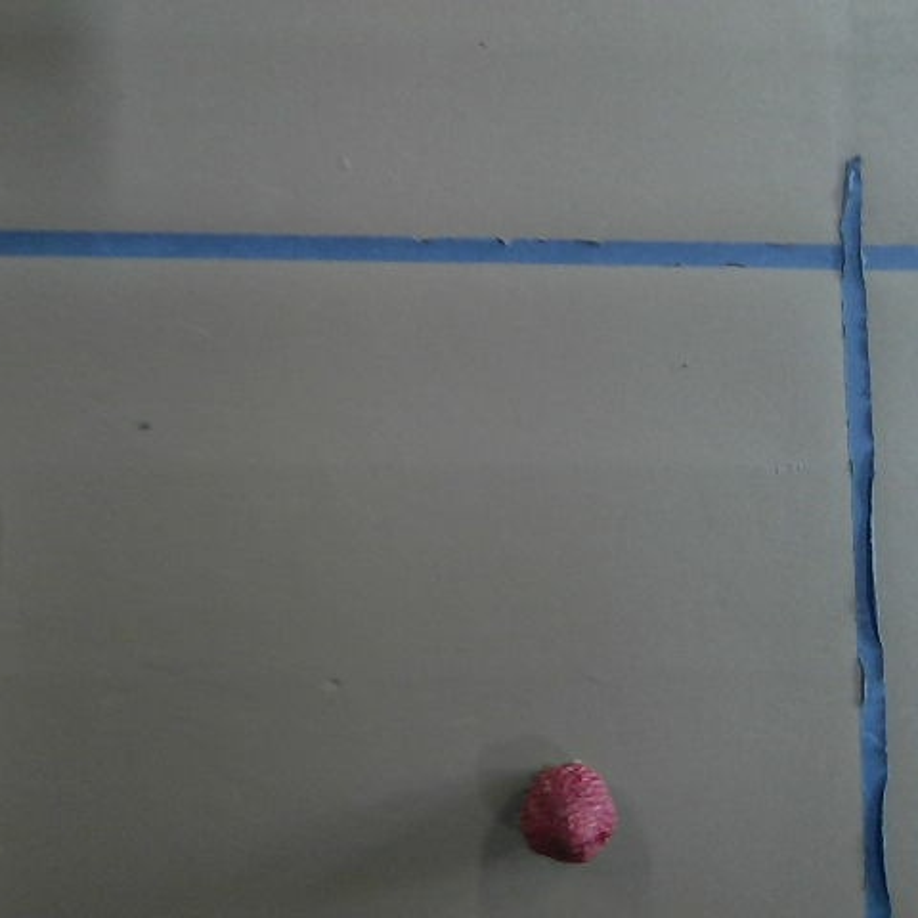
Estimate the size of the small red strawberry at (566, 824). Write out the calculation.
Physical size ≈ 3.0 cm
Edges: (556, 857), (586, 766)
Apparent size = sqrt((586 - 556)^2 + (857 - 766)^2) = 96 px
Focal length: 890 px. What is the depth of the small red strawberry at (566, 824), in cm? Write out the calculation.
Distance = focal length * physical size / apparent size = 890 * 3.0 / 96 = 27.8 cm
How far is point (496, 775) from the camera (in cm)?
31.3
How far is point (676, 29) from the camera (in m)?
0.344
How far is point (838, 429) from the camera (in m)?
0.332
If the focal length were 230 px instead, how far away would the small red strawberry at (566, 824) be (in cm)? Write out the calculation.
Distance = focal length * physical size / apparent size = 230 * 3.0 / 96 = 7.2 cm
